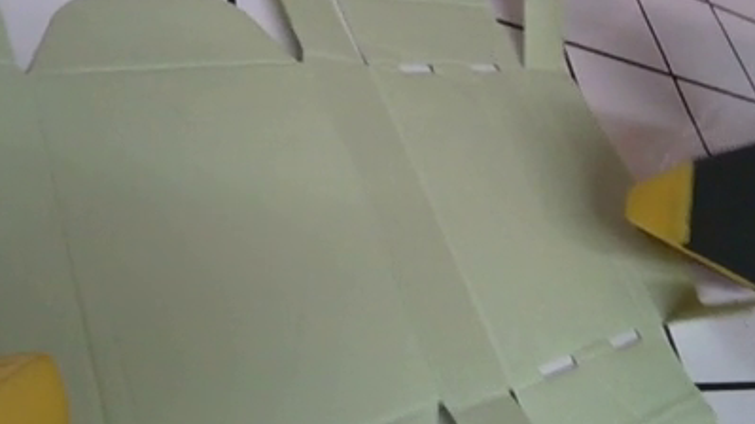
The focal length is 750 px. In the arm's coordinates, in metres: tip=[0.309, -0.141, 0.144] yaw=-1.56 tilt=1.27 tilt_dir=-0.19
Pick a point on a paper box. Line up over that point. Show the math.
Paper box: pixel (239, 231)
Spot straight below the gripper: below the image
Error right in the image ~ 0.008 m
Error up in the image ~ 0.105 m
Image right, in the arm's axes = (cos(yaw), sin(yaw)) = (cos(-1.56), sin(-1.56)) = (0.011, -1.000)
Image up, in the arm's axes = (-sin(yaw), cos(yaw)) = (1.000, 0.011)
Move = error right * image right + error up * image up = 0.008 * (0.011, -1.000) + 0.105 * (1.000, 0.011) = (0.105, -0.007) m
Goal = tip + move = (0.309, -0.141) + (0.105, -0.007) = (0.414, -0.148) m
Length of the move = sqrt(0.105**2 + (-0.007)**2) = 0.105 m
Already lined up (within 0.02 m)? 0.105 >= 0.02, so no
